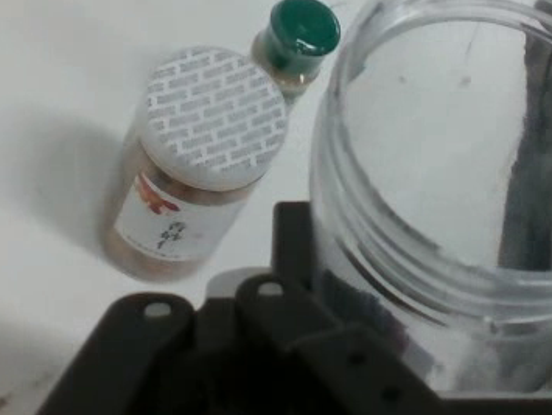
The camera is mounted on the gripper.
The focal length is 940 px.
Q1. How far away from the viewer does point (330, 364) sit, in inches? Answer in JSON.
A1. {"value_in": 4.6}

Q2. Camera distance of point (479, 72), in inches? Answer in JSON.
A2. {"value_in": 7.3}

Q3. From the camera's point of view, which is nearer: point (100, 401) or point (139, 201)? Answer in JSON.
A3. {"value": "point (100, 401)"}

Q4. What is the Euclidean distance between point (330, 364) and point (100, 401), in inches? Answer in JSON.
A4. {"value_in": 1.1}

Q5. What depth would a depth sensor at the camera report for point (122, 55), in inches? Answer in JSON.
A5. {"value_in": 21.1}

